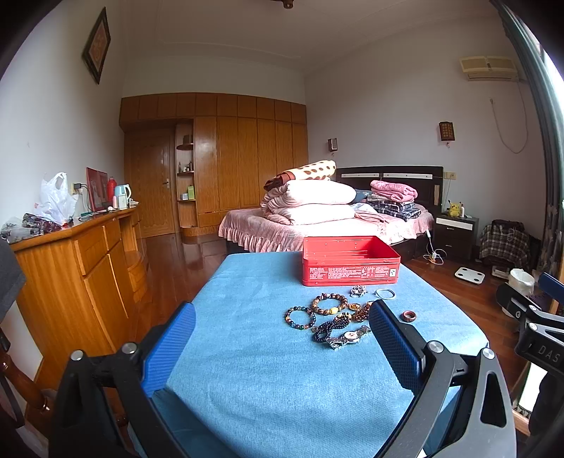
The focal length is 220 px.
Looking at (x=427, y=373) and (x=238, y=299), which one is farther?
(x=238, y=299)

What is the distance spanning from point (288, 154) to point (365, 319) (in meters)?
4.111

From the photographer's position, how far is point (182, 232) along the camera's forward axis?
3535mm

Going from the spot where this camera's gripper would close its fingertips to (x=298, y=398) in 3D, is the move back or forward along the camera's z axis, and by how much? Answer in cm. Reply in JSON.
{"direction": "forward", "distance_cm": 8.2}

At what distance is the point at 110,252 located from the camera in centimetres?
91.6

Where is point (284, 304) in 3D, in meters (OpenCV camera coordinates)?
(0.007, 0.134, 0.436)

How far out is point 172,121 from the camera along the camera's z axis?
116.24 inches

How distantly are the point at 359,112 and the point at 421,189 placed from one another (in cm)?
164.2

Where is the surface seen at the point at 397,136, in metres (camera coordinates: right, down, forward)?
(1.626, -1.461, 2.488)

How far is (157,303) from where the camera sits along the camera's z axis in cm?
138.6

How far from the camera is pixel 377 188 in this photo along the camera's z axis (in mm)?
2026

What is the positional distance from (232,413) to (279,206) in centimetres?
150.7

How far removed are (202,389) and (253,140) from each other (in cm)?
399.5

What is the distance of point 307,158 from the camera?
13.997 feet

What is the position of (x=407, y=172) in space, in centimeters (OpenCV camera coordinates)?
(168.8, -91.2, 245.2)

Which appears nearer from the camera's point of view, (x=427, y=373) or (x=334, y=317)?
(x=427, y=373)

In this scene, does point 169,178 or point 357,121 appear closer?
point 357,121

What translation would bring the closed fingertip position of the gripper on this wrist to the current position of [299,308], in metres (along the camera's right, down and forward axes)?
(0.034, 0.099, 0.282)

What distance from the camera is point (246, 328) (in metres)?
0.360

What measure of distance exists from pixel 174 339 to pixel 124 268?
1.480 metres

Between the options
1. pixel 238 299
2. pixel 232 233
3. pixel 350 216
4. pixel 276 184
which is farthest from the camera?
pixel 232 233

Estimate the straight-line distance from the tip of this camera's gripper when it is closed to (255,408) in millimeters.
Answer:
180

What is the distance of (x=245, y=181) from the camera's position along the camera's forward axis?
3735 millimetres

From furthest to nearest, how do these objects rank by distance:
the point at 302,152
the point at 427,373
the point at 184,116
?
the point at 302,152, the point at 184,116, the point at 427,373

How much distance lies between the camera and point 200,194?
3403 mm

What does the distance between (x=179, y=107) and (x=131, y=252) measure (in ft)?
8.699

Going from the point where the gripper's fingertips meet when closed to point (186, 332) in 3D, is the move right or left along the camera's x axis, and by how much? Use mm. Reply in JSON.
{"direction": "left", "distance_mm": 49}
